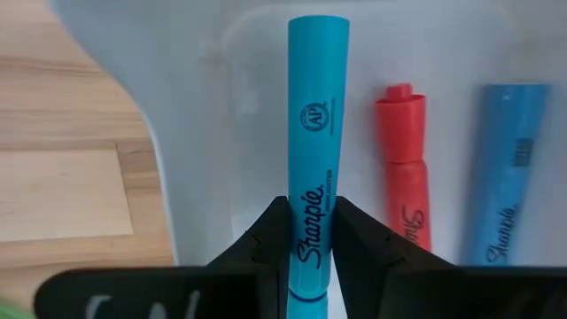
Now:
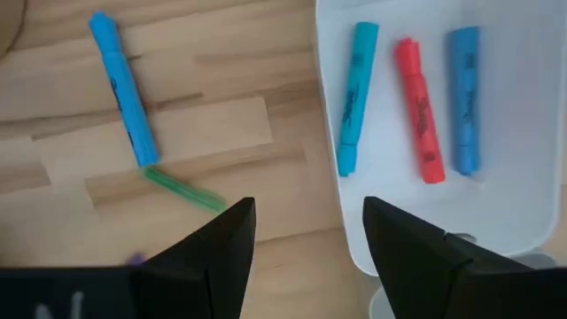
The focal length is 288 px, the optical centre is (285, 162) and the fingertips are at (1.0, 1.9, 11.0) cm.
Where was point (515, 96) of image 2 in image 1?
out of view
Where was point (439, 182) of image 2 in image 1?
out of view
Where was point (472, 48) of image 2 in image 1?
[530, 128]
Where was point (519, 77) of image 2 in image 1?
out of view
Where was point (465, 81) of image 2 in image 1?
[507, 190]
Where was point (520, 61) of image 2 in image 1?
out of view
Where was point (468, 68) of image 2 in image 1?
[516, 167]
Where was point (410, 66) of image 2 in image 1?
[404, 146]
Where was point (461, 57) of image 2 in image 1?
[506, 140]
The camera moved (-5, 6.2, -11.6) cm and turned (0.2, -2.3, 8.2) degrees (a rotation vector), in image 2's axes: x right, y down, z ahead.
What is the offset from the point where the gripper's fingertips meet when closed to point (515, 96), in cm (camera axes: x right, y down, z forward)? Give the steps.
In image 1: out of view, so can't triangulate
Estimated depth ≈ 20.1 cm
Right of the camera ≈ 16.2 cm
Down from the camera ≈ -4.7 cm
Offset = (right, down, depth) - fingertips = (16.2, -4.7, 20.1) - (1.0, 1.9, 11.0) = (15.2, -6.6, 9.1) cm
If I closed now, would that point be between the fingertips? no
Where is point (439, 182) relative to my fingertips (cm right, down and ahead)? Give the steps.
In image 1: out of view, so can't triangulate
Estimated depth ≈ 24.4 cm
Right of the camera ≈ 13.2 cm
Down from the camera ≈ 1.7 cm
Offset = (right, down, depth) - fingertips = (13.2, 1.7, 24.4) - (1.0, 1.9, 11.0) = (12.2, -0.2, 13.4) cm
If I closed now, would that point be between the fingertips? no
